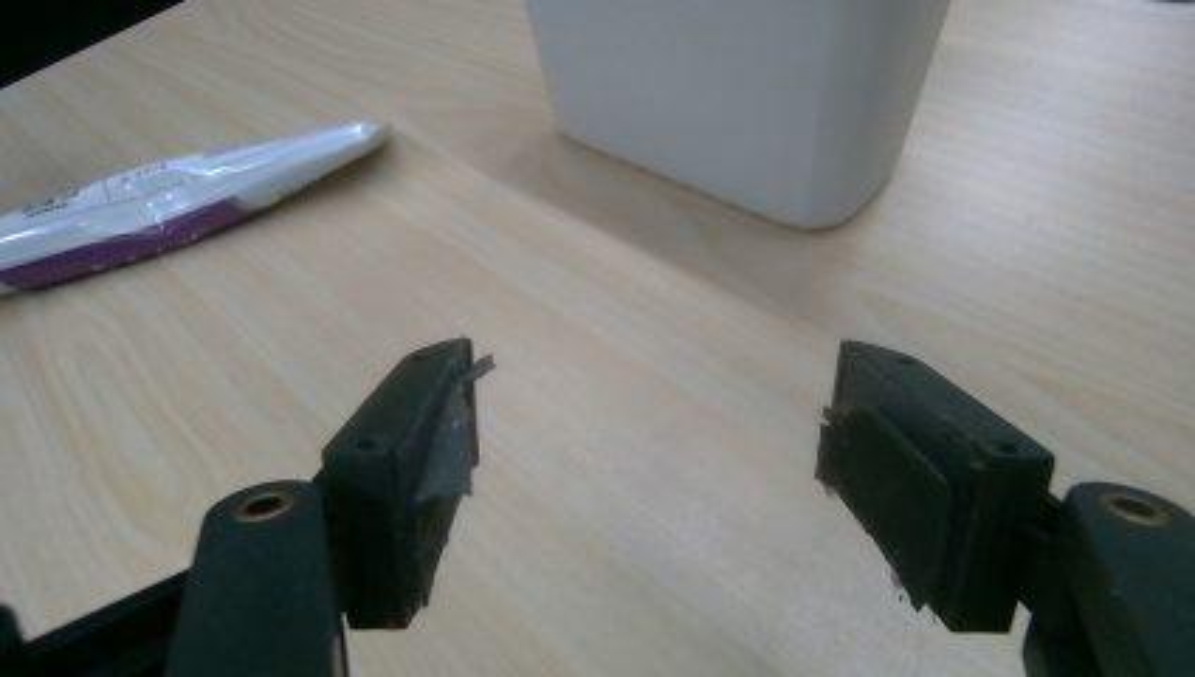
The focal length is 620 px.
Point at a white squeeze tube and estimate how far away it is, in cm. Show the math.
Location: (142, 212)
Edges: (176, 158), (202, 235)
Apparent span = sqrt((202 - 176)^2 + (235 - 158)^2) = 81 px
Real span: about 3.4 cm
Depth = focal length * real span / apparent span = 620 * 3.4 / 81 = 26.0 cm
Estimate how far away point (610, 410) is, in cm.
19.0
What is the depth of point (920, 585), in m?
0.076
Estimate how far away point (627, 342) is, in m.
0.205
